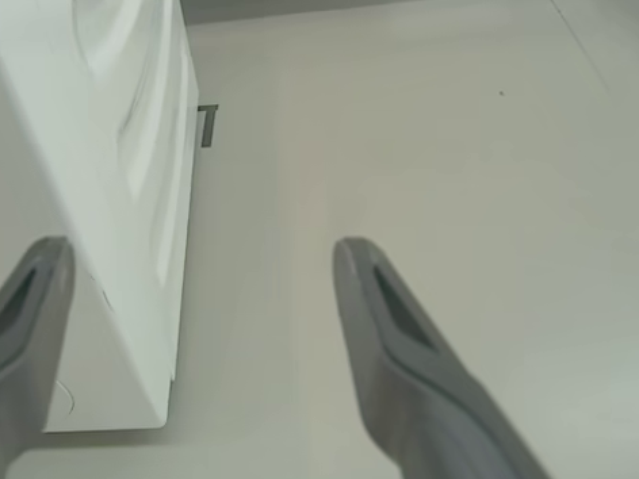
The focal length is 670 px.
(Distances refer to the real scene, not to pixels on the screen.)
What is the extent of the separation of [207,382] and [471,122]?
40.1cm

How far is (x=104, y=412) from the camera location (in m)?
0.432

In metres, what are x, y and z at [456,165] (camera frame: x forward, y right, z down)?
(0.688, 0.128, -0.074)

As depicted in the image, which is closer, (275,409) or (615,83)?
(275,409)

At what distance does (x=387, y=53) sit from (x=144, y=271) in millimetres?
503

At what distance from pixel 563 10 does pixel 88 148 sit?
0.714m

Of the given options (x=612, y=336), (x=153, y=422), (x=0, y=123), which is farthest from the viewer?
(x=612, y=336)

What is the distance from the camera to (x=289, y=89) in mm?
789

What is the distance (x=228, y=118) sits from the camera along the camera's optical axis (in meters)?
0.754

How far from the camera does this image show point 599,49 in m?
0.820

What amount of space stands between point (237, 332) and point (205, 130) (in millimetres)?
285

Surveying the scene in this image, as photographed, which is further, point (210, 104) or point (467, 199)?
point (210, 104)

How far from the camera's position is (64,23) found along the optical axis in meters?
0.323

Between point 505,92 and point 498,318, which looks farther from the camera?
point 505,92

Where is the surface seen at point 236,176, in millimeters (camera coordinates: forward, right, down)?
(688, -87, -69)

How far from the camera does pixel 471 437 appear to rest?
0.285 feet

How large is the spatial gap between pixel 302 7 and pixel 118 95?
0.559m

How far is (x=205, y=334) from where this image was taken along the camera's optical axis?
54.9 centimetres

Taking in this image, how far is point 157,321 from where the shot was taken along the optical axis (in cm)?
46.6

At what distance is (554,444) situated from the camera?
0.484 metres

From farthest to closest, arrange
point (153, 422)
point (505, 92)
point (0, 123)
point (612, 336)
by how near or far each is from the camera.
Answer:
point (505, 92) > point (612, 336) > point (153, 422) > point (0, 123)

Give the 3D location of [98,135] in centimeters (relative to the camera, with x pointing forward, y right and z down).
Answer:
(36.3, -12.5, -6.1)

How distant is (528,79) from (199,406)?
51.9cm
